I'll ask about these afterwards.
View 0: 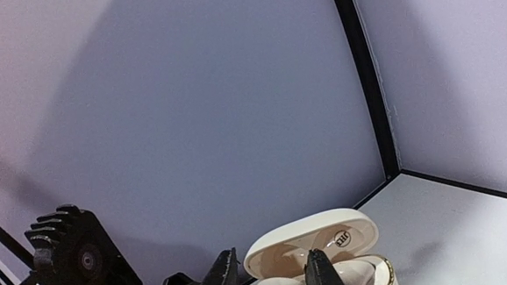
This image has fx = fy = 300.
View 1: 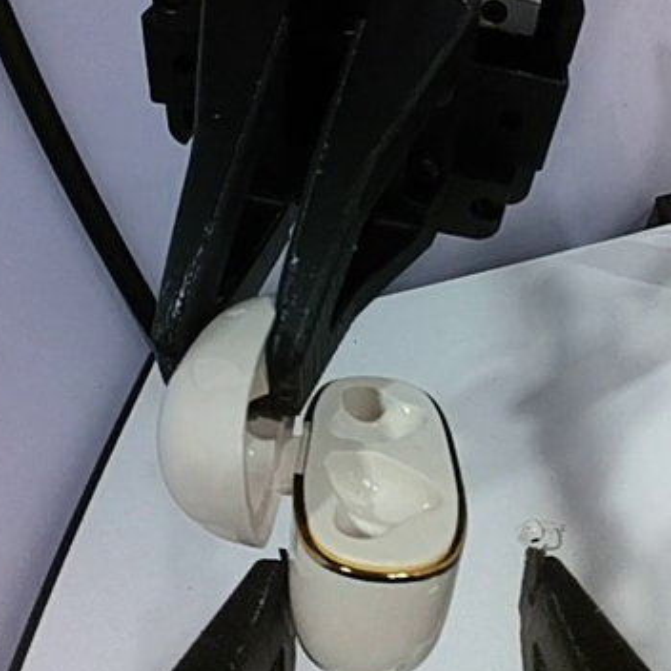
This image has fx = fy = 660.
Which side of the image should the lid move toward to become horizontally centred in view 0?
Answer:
Left
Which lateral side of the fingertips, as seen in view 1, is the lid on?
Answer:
Left
